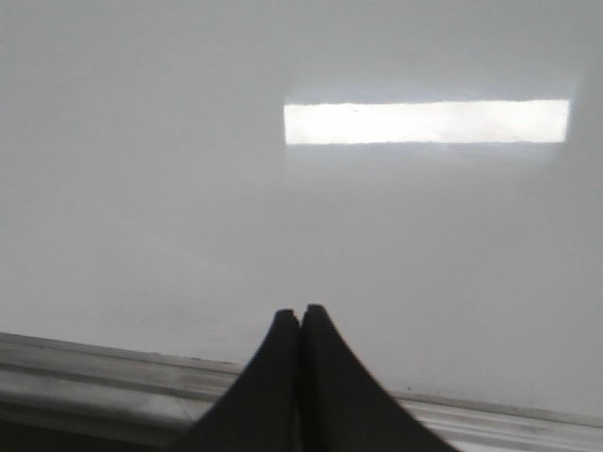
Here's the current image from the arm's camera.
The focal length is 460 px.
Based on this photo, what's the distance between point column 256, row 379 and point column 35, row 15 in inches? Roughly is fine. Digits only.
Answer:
10
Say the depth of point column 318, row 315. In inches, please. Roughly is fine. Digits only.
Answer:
4
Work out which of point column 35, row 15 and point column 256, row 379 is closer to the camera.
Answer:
point column 256, row 379
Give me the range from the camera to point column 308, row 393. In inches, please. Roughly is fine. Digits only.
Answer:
4
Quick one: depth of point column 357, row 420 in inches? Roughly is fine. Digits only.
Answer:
3
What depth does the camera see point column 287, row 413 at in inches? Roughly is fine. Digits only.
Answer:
3
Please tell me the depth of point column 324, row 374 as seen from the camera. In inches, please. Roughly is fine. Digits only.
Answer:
3
